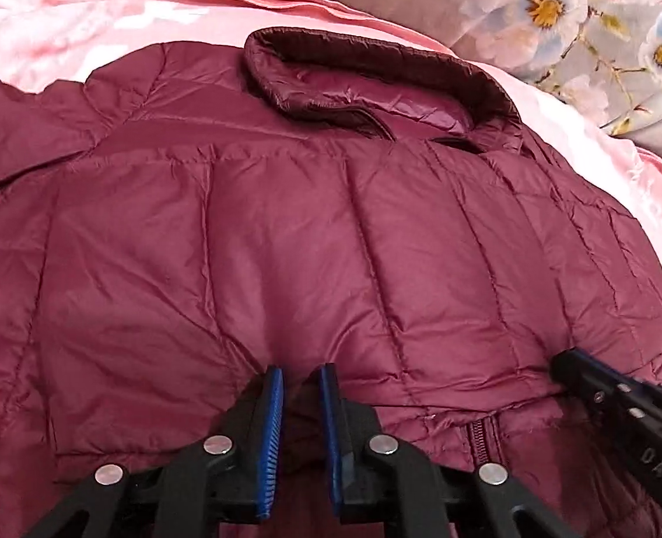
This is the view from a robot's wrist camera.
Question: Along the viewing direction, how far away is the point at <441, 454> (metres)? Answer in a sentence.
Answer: In this image, the depth of the point at <441, 454> is roughly 0.110 m.

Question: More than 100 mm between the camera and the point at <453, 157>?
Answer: yes

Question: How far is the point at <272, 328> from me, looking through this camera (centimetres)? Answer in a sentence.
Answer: From the lens, the point at <272, 328> is about 12.2 cm away.

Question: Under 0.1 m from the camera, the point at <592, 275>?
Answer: no

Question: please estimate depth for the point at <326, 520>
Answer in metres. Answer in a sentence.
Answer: From the lens, the point at <326, 520> is about 0.088 m away.

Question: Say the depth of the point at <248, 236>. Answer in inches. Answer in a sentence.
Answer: The distance between the lens and the point at <248, 236> is 5.3 in.

